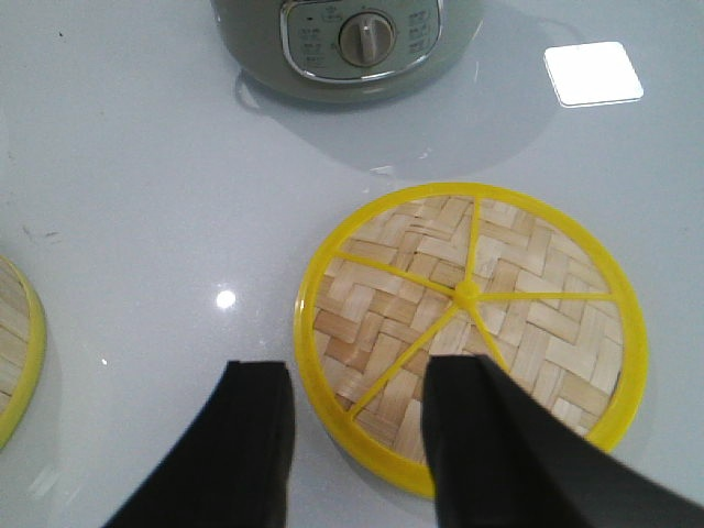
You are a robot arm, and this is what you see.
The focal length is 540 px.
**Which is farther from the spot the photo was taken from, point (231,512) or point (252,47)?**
point (252,47)

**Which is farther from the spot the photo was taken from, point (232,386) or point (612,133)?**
point (612,133)

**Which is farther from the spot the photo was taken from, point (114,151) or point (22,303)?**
point (114,151)

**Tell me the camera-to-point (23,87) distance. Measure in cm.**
53.2 cm

